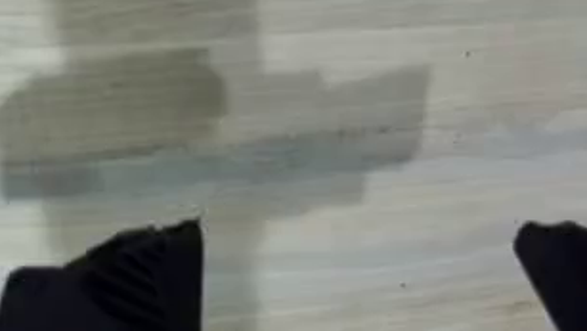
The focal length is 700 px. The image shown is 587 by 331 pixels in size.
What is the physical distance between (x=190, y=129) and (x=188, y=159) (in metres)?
0.014

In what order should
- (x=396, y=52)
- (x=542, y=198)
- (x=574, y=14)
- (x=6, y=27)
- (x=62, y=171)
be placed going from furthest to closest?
(x=542, y=198) → (x=574, y=14) → (x=396, y=52) → (x=62, y=171) → (x=6, y=27)

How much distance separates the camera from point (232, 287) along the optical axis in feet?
1.111

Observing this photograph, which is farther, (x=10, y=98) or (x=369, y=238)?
(x=369, y=238)

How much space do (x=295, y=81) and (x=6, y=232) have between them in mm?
143

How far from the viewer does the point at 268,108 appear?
1.019 feet

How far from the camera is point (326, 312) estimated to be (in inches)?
14.28

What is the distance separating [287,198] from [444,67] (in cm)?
9.3

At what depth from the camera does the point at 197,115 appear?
300mm

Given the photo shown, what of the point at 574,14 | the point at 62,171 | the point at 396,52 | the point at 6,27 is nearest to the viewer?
the point at 6,27

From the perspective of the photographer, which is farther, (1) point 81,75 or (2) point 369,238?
(2) point 369,238

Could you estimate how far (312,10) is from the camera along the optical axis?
0.989 ft

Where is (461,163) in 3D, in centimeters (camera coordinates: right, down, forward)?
(8.2, -0.1, 35.6)

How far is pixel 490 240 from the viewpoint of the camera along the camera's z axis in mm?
381

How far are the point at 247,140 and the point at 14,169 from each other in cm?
10.2

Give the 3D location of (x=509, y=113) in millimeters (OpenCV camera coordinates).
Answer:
(103, -25, 355)

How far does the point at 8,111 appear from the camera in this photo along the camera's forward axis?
0.272 meters

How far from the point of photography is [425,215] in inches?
14.22

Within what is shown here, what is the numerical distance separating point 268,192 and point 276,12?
0.082 m

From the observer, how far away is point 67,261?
30.4 centimetres

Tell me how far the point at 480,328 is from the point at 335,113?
16.3cm

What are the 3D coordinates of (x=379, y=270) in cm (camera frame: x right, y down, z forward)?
(4.3, 5.4, 36.4)

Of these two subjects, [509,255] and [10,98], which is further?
[509,255]
